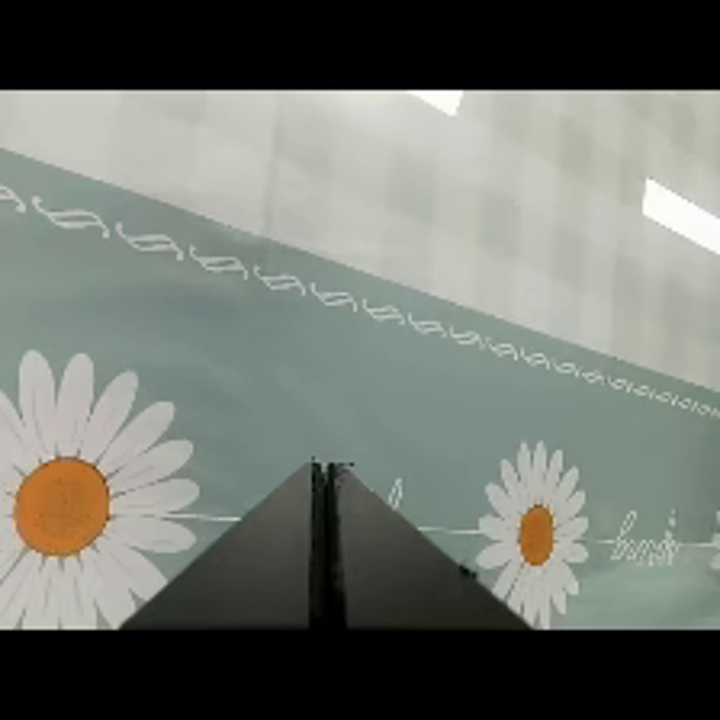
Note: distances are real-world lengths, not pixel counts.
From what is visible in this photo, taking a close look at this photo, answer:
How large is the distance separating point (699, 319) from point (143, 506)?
52.1 cm

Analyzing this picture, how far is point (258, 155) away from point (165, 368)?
4.50 inches

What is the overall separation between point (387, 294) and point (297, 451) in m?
0.104

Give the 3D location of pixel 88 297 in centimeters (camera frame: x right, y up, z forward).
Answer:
(-10.0, 3.0, 31.1)

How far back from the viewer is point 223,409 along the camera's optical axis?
349mm

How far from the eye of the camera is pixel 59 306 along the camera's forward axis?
30.3 centimetres

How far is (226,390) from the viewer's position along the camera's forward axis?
1.151 ft

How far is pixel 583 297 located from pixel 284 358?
0.876 ft

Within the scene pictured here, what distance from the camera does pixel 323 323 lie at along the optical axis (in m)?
0.390

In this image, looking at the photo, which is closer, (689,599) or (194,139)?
(194,139)

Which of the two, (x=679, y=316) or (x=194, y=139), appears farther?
(x=679, y=316)

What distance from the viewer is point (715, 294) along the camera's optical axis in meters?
0.675

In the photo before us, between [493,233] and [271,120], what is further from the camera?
[493,233]

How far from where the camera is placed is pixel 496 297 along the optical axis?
0.482 meters

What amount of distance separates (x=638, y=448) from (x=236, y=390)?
362 millimetres

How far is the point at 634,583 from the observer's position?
1.881ft

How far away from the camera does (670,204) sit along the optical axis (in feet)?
2.065

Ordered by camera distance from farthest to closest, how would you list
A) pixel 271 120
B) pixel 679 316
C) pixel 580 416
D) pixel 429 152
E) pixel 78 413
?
pixel 679 316
pixel 580 416
pixel 429 152
pixel 271 120
pixel 78 413

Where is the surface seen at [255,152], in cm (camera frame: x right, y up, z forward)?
(-3.8, 10.5, 36.8)

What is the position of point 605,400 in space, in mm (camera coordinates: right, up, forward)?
(195, -20, 558)

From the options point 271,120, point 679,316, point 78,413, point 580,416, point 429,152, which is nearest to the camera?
point 78,413

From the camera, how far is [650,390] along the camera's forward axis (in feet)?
1.969

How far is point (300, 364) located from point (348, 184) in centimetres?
10.1
